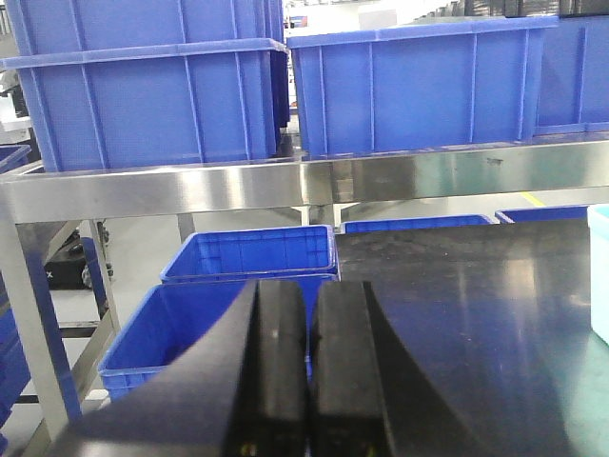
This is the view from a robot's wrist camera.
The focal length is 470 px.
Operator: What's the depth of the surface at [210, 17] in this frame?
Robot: Depth: 0.588 metres.
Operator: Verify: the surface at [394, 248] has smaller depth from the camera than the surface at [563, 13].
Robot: Yes.
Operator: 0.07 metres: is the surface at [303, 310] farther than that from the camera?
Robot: Yes.
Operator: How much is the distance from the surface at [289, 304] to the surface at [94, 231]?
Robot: My estimate is 1.345 metres.
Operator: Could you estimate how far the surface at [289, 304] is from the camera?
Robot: 0.108 metres.
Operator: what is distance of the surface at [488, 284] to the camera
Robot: 0.461 metres, roughly.
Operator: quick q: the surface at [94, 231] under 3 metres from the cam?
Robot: Yes.
